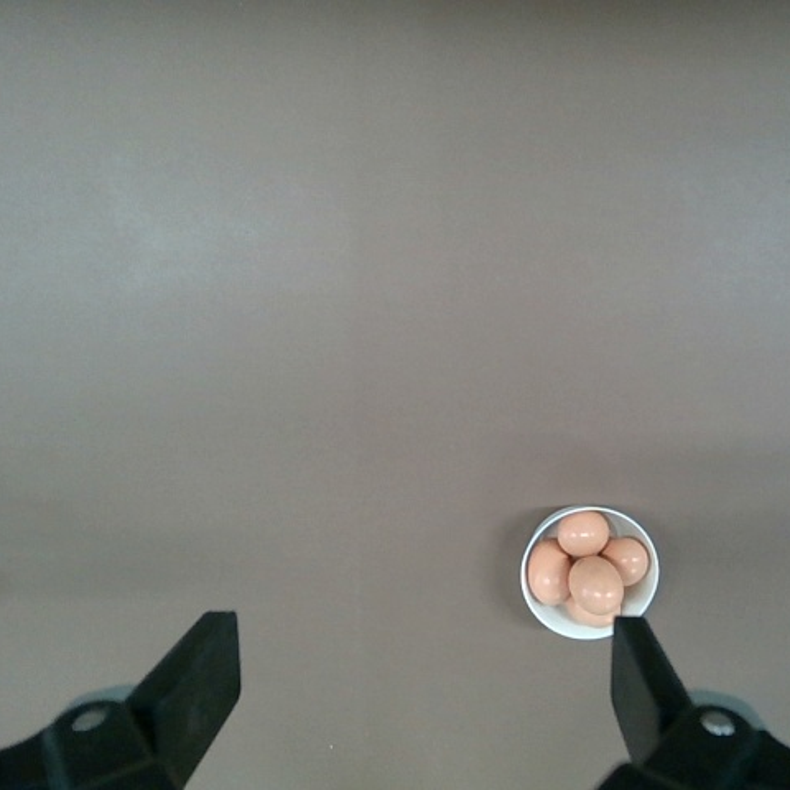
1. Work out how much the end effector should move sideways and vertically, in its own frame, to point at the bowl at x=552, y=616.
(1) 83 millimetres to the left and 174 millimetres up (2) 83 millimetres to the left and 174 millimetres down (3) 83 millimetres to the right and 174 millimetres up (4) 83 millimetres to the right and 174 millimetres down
4
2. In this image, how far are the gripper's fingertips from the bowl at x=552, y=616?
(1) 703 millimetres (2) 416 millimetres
2
